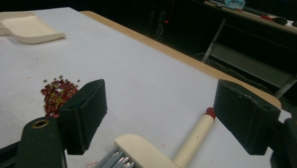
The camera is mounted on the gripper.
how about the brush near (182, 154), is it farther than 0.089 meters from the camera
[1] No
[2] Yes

[2] Yes

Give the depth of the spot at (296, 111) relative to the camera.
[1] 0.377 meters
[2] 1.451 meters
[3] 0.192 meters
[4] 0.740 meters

[2] 1.451 meters

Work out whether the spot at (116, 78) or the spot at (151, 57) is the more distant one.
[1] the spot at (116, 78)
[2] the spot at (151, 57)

[2] the spot at (151, 57)

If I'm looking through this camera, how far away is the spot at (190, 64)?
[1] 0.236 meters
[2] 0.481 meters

[2] 0.481 meters

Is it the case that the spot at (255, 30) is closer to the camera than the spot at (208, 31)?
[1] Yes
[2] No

[1] Yes

